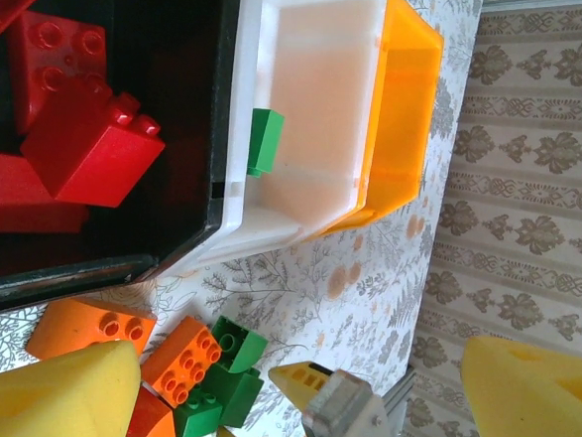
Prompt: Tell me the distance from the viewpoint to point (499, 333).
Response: 70.0 cm

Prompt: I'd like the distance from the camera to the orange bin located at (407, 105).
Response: 34.6 cm

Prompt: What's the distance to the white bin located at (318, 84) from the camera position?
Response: 26.1 cm

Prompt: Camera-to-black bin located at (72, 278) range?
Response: 15.9 cm

